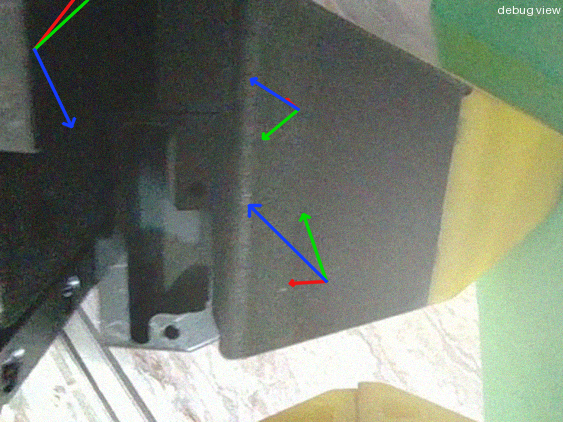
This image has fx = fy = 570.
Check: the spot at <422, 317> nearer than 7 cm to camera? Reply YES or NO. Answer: NO
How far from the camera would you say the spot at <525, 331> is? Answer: 11.8 cm
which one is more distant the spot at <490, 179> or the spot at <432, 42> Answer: the spot at <432, 42>
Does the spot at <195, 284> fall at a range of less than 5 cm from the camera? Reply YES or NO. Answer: NO
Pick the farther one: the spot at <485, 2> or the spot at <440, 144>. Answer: the spot at <485, 2>
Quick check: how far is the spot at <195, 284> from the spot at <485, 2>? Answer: 8.2 cm
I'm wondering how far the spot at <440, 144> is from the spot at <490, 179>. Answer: 1.1 cm
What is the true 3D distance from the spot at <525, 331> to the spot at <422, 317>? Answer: 2.7 cm
